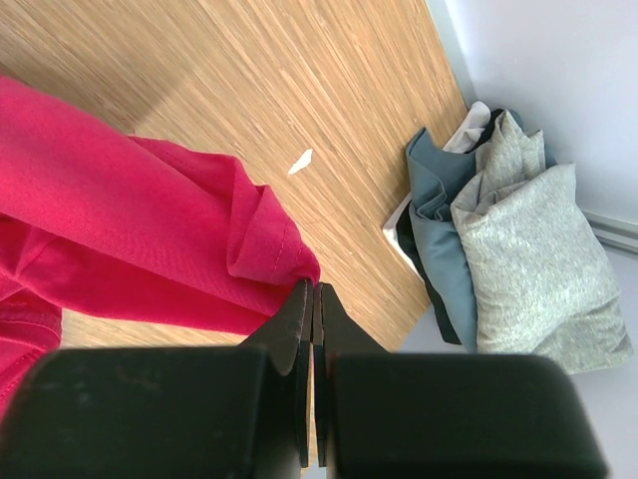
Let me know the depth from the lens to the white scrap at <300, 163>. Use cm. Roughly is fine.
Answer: 34
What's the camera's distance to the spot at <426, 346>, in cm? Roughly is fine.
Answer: 54
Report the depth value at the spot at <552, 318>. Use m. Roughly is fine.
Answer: 0.38
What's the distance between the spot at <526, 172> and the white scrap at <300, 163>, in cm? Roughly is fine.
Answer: 22
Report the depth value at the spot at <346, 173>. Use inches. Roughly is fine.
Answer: 15
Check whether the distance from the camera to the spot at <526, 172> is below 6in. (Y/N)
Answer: N
